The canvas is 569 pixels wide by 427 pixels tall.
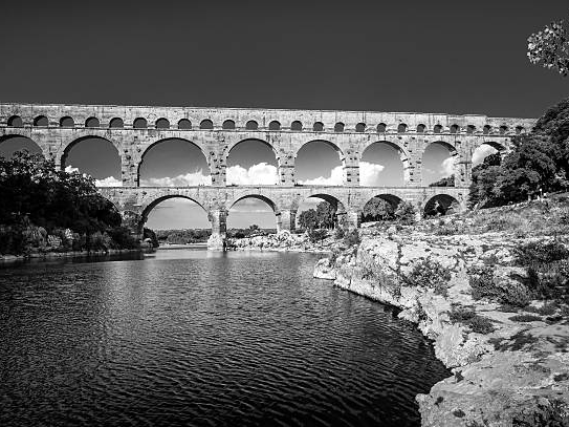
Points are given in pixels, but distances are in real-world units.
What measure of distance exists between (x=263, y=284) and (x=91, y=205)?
43151mm

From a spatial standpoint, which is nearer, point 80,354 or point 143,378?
point 143,378

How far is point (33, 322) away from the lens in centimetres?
1352

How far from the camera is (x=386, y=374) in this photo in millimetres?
8901

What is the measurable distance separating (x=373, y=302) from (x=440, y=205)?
62251 millimetres

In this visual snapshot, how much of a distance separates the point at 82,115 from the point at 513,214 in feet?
179

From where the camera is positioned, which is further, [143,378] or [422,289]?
[422,289]

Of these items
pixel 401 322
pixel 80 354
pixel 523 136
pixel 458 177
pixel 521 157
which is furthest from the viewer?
pixel 458 177

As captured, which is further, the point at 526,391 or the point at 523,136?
the point at 523,136

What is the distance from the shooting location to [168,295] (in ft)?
62.2

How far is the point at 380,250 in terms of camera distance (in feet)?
56.7

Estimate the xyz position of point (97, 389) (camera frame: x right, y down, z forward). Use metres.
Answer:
(-3.96, 3.74, 8.10)

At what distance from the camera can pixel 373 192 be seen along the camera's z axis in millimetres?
59747

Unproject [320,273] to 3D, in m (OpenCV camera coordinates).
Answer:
(2.31, 3.90, 25.30)

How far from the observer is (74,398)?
772cm

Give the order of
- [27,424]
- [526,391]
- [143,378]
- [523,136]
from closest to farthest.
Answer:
1. [526,391]
2. [27,424]
3. [143,378]
4. [523,136]

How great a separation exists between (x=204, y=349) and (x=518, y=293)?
8916 millimetres

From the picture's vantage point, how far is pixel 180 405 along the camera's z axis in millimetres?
7466

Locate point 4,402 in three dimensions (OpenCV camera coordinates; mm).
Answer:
(-5528, 3725, 7496)

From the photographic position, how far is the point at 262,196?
5713 cm

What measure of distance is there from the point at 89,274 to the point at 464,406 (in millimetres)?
27146

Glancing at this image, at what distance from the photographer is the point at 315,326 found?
42.5 feet

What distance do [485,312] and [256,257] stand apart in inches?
1306
